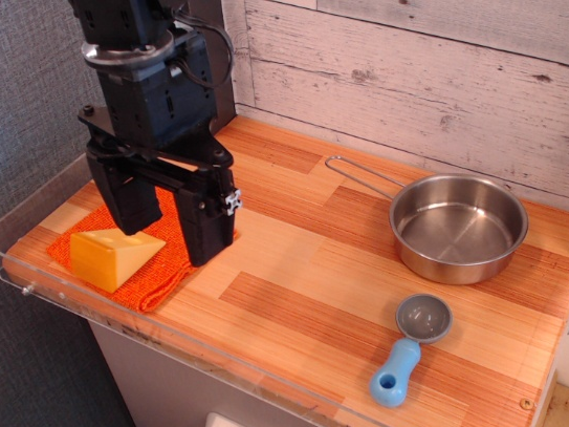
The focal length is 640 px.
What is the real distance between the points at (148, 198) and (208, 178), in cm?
7.8
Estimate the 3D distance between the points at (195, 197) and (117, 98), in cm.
5.7
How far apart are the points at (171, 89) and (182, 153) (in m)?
0.03
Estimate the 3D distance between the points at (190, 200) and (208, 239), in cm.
3.4
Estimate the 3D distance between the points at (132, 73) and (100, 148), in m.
0.07
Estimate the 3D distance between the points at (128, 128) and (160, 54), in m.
0.04
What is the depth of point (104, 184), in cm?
33.7
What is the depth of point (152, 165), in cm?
32.3
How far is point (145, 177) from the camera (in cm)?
32.8
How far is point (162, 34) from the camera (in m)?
0.29
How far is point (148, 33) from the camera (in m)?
0.28
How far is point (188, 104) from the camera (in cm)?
30.8
